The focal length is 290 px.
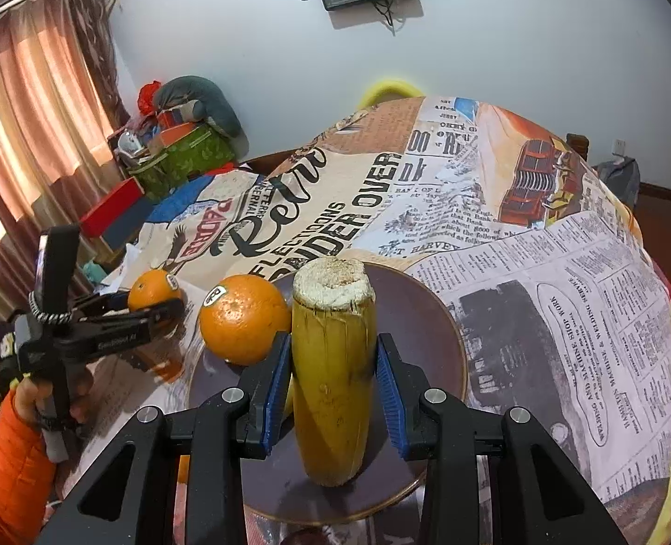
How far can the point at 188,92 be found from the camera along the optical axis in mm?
1218

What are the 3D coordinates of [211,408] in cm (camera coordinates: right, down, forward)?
(-3.5, 3.8, 6.9)

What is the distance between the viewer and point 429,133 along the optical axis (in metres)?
0.430

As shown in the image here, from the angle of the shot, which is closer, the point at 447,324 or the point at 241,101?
the point at 447,324

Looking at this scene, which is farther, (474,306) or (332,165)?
(332,165)

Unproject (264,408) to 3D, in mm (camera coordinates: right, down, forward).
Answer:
(-20, 38, 73)

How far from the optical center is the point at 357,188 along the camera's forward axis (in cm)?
40.5

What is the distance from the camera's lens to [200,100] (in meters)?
1.263

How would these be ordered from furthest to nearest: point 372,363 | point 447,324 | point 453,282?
point 453,282
point 447,324
point 372,363

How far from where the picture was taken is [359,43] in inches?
39.69

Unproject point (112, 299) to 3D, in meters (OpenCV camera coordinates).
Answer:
(-0.237, 0.029, 0.237)

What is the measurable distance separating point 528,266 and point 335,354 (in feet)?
0.637

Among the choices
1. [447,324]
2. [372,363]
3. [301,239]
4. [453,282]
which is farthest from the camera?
[301,239]

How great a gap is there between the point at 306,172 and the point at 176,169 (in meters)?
1.216

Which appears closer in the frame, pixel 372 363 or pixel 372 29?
pixel 372 363

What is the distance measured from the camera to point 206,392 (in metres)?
0.190

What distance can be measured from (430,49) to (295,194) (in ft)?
3.645

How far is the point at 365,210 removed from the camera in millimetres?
364

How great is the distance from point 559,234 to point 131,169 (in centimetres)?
199.1

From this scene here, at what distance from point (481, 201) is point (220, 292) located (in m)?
0.278

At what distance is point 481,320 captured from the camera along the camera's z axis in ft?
0.593

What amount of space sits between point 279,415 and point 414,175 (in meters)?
0.380

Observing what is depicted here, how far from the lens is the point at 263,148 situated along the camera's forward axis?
157.8 centimetres
